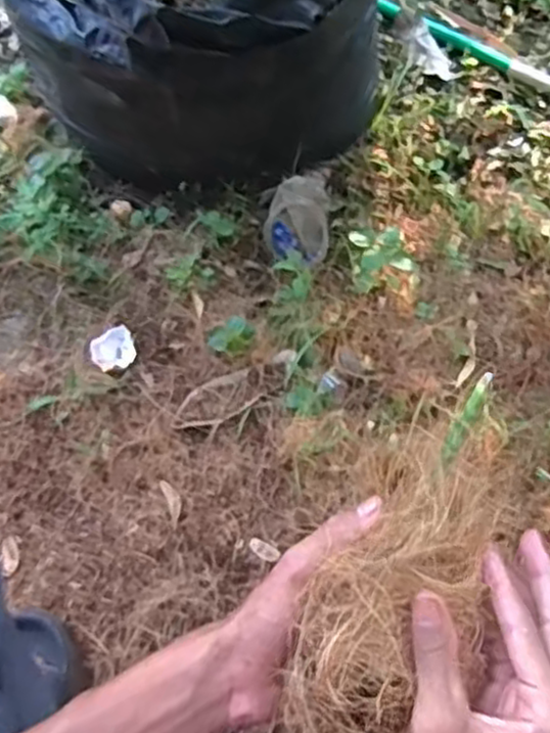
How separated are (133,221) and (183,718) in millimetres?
564

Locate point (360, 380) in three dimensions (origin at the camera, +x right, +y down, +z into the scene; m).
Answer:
(0.082, 0.013, 0.717)

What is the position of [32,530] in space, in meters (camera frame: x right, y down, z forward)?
(-0.210, 0.140, 0.676)

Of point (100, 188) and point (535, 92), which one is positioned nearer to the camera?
point (100, 188)

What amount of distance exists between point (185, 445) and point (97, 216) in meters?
0.287

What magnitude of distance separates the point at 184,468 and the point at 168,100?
33.2 centimetres

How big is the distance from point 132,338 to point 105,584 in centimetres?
22.4

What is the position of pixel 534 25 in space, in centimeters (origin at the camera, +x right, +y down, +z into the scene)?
(35.9, -47.3, 98.2)

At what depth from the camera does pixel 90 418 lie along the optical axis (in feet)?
2.291

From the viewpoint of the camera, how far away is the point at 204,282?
78.2 centimetres

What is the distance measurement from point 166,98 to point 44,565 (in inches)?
16.57

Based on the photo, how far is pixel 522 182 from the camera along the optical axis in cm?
85.4

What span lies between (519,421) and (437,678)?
1.410 ft

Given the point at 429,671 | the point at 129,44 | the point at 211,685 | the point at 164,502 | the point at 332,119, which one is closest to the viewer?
the point at 429,671

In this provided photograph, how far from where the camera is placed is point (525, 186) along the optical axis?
2.798 feet

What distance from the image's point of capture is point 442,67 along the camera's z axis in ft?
3.054

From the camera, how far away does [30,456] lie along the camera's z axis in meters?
0.689

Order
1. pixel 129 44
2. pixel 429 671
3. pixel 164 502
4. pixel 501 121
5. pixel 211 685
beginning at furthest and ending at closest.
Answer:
pixel 501 121 → pixel 164 502 → pixel 129 44 → pixel 211 685 → pixel 429 671

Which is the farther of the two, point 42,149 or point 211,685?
point 42,149

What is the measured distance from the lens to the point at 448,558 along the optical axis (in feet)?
1.151

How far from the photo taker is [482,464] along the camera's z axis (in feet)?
2.271

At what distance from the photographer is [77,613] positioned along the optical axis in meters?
0.649

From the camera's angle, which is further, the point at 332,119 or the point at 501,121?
the point at 501,121
